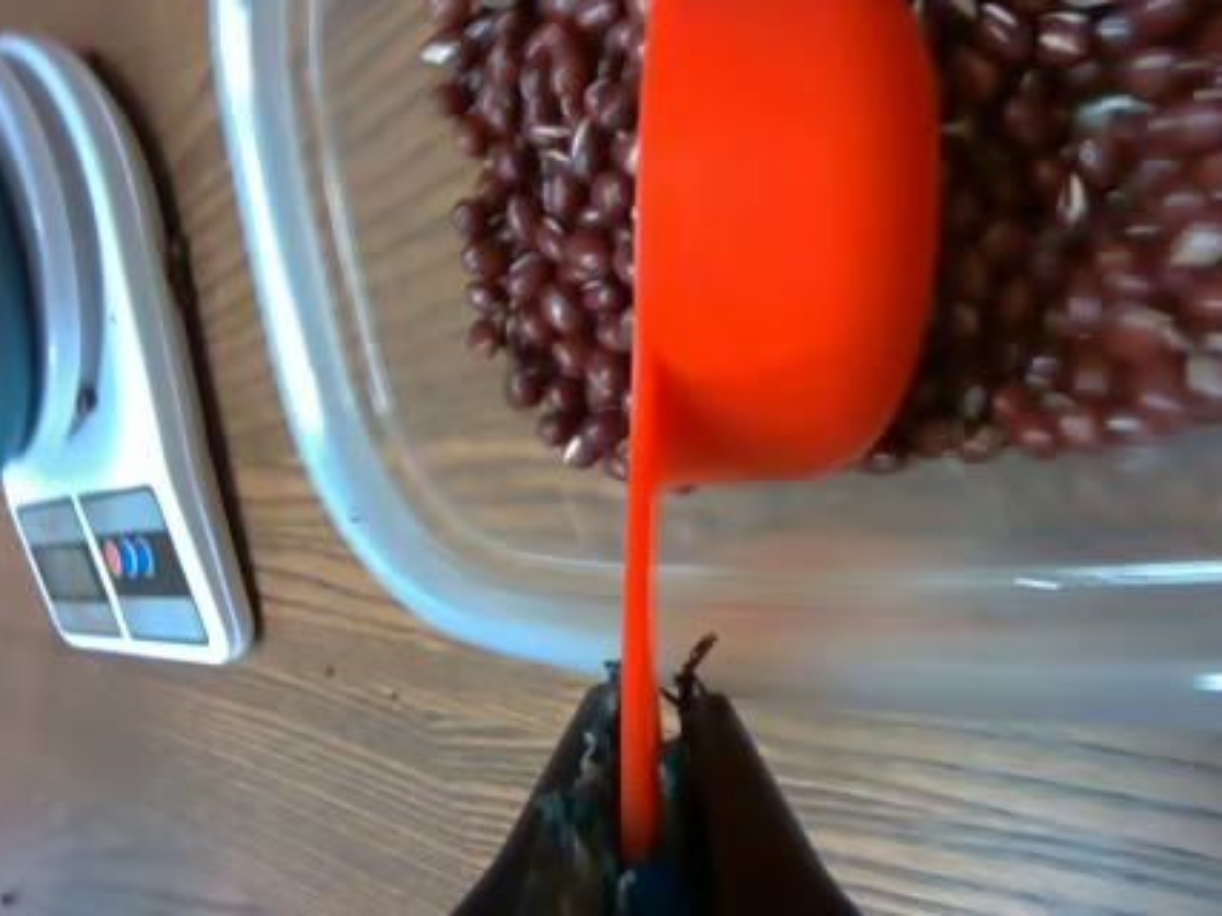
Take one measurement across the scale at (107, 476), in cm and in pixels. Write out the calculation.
Actual size ≈ 21.6 cm
Edge pixels: (10, 35), (152, 658)
Size in the image = √((152 - 10)² + (658 - 35)²) = 639 px
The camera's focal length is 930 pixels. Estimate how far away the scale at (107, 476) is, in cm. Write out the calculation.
Depth = focal length × actual size / size in the image = 930 × 21.6 / 639 = 31.4 cm
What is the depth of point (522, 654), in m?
0.224
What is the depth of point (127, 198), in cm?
28.8
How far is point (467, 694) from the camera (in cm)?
24.1
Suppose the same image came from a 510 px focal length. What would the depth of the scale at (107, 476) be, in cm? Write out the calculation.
Depth = focal length × actual size / size in the image = 510 × 21.6 / 639 = 17.2 cm
